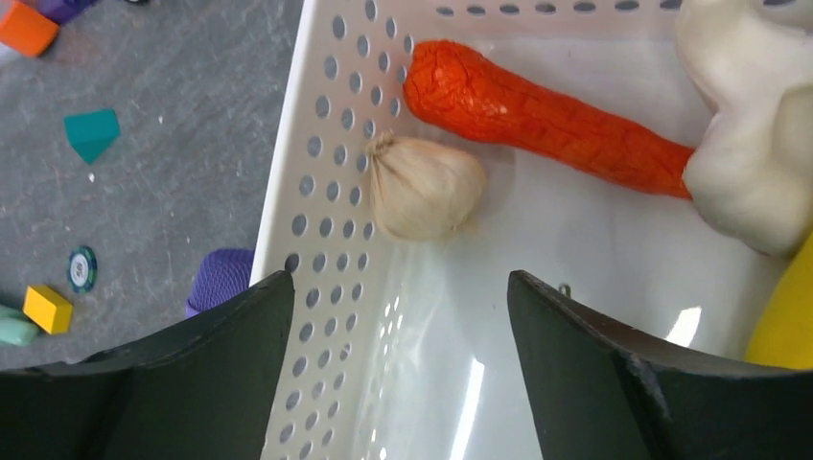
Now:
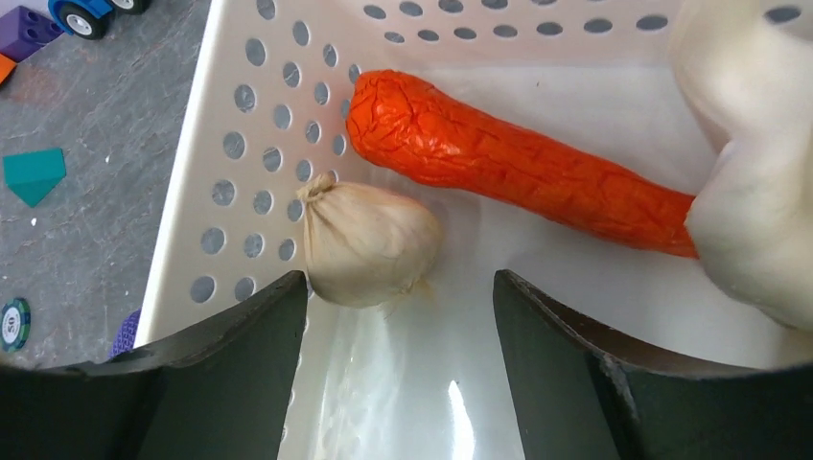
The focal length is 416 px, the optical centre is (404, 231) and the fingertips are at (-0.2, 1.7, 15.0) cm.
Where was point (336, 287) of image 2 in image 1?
[400, 223]
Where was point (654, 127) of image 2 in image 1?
[667, 92]
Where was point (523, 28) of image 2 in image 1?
[561, 6]
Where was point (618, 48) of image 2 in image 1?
[643, 24]
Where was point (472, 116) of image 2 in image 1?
[517, 81]
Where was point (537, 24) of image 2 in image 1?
[574, 3]
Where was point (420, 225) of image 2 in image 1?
[471, 172]
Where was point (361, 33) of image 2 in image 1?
[416, 8]
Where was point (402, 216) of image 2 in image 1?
[455, 164]
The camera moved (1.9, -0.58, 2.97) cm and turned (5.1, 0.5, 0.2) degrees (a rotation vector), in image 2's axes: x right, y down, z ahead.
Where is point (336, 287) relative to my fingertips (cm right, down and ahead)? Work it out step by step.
Match in image 1: (400, 223)
Lens distortion: small
Without the rotation = (400, 223) rotated by (-5.1, -0.5, -0.2) degrees = (396, 260)
Shift in x = 396 - 336 = 60 px
Pixels from centre = 396 - 404 = -8 px
Depth = (focal length * move right - pixels from centre * move ahead) / shift = (416 * 1.9 - (-8) * 2.97) / 60 = (790.4 - (-23.76)) / 60 = 814.16 / 60 = 13.6 cm
Right of the camera = (x - centre x) * depth / focal length = (336 - 404) * 13.6 / 416 = -2.2 cm
Down from the camera = (y - centre y) * depth / focal length = (287 - 231) * 13.6 / 416 = 1.8 cm
Offset = (right, down, depth) - fingertips = (-2.2, 1.8, 13.6) - (-0.2, 1.7, 15.0) = (-2.0, 0.1, -1.4) cm
Between the fingers? maybe
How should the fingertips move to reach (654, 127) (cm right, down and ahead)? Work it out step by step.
Match in image 1: (667, 92)
Lens distortion: small
Without the rotation = (667, 92) rotated by (-5.1, -0.5, -0.2) degrees = (655, 132)
Shift in y = 132 - 127 = 5 px, too small to triangulate
Depth ~ 13.5 cm
Right of the camera = (x - centre x) * depth / focal length = (654 - 404) * 13.5 / 416 = 8.1 cm
Down from the camera = (y - centre y) * depth / focal length = (127 - 231) * 13.5 / 416 = -3.4 cm
Offset = (right, down, depth) - fingertips = (8.1, -3.4, 13.5) - (-0.2, 1.7, 15.0) = (8.3, -5.1, -1.5) cm
Between the fingers? no
